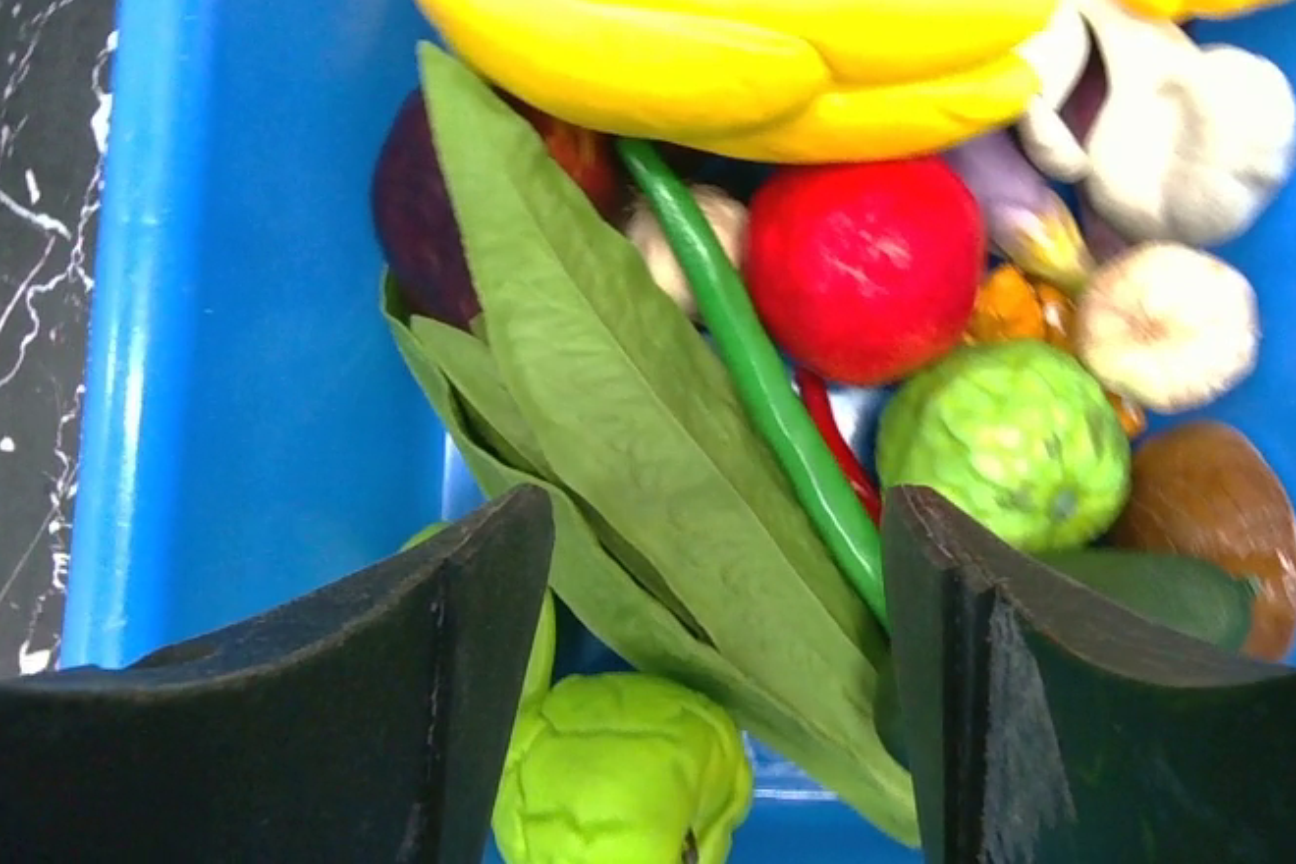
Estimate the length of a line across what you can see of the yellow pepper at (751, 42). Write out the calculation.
Actual size ≈ 13.5 cm
Edge pixels: (446, 42), (1022, 42)
Size in the image = 1022 - 446 = 576 px
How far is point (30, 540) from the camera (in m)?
0.284
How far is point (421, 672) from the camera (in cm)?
8.7
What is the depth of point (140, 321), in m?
0.168
